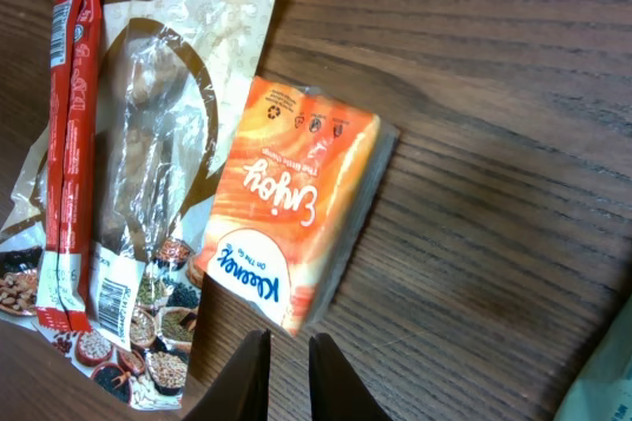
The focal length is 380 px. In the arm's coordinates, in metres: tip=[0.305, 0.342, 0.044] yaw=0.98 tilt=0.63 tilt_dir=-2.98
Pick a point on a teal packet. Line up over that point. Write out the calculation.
Teal packet: at (621, 388)
Going straight down, the gripper lands at: (355, 307)
Gap right in the image ≈ 0.072 m
Gap up in the image ≈ -0.006 m
Image right, in the arm's axes = (cos(yaw), sin(yaw)) = (cos(0.98), sin(0.98)) = (0.557, 0.830)
Image up, in the arm's axes = (-sin(yaw), cos(yaw)) = (-0.830, 0.557)
Move = gap right × image right + gap up × image up = 0.072 × (0.557, 0.830) + (-0.006) × (-0.830, 0.557) = (0.045, 0.056) m
Goal = tip + move = (0.305, 0.342) + (0.045, 0.056) = (0.350, 0.398) m
Distance to move = √(0.045² + 0.056²) = 0.072 m
Lined up before the move (within 0.02 m)? 0.072 ≥ 0.02, so no
